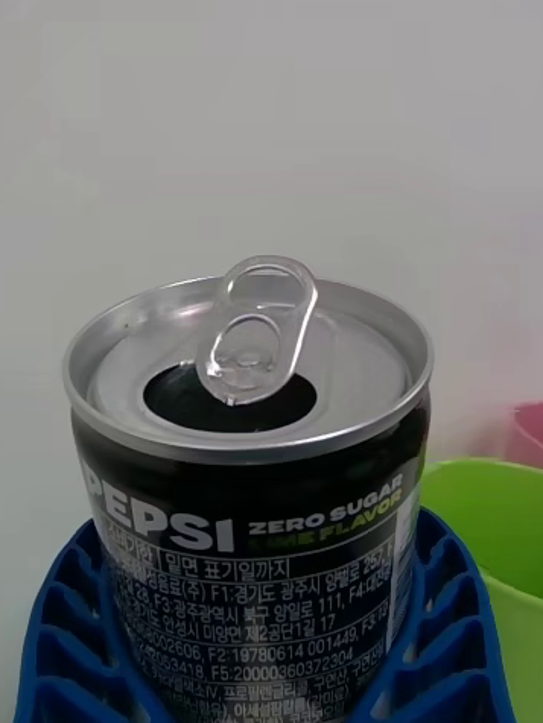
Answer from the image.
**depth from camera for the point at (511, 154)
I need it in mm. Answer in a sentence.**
The z-distance from the camera to the point at (511, 154) is 483 millimetres.

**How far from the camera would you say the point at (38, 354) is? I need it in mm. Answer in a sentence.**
The camera's distance to the point at (38, 354) comes out to 335 millimetres.

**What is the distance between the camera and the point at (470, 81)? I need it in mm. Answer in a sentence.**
The point at (470, 81) has a depth from the camera of 438 millimetres.

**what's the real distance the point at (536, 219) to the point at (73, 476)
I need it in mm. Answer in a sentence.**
Measured point to point, the point at (536, 219) and the point at (73, 476) are 437 millimetres apart.

